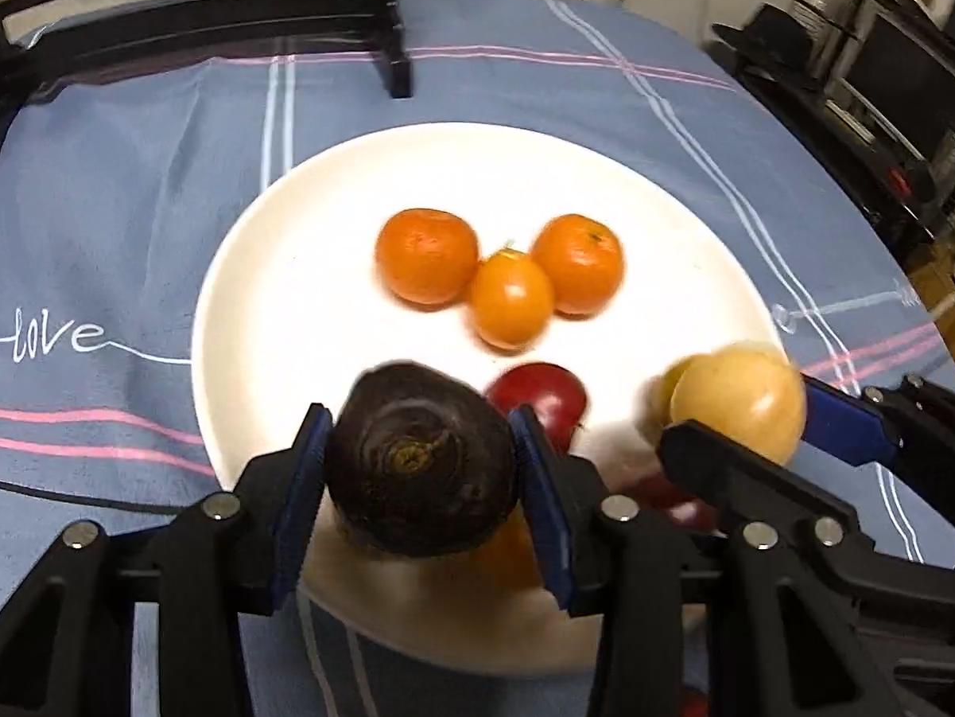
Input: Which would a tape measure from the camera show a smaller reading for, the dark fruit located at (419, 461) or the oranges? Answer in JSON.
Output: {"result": "the dark fruit"}
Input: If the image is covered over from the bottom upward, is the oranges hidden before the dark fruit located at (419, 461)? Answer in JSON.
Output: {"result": "no"}
